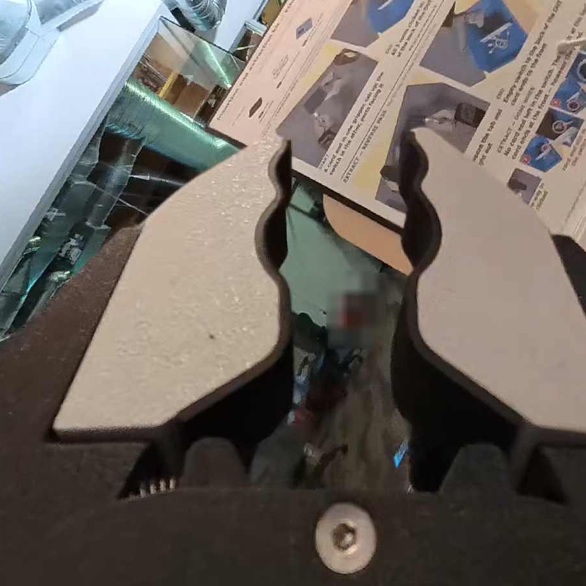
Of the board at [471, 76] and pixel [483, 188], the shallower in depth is pixel [483, 188].
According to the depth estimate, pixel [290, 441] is 4.8 m from the camera.
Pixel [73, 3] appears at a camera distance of 2.5 m.
